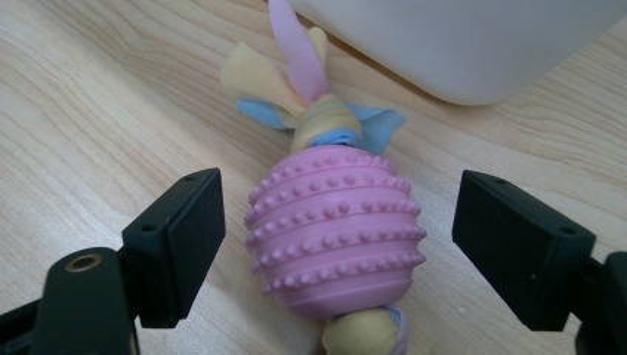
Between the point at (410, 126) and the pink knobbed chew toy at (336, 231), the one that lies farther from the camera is the point at (410, 126).
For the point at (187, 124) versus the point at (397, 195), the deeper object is the point at (187, 124).
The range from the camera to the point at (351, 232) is 84 millimetres.
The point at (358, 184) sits 79 millimetres from the camera.
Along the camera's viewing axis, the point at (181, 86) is 150 millimetres out.
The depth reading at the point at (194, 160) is 141 millimetres.
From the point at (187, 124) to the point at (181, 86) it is 20 millimetres.
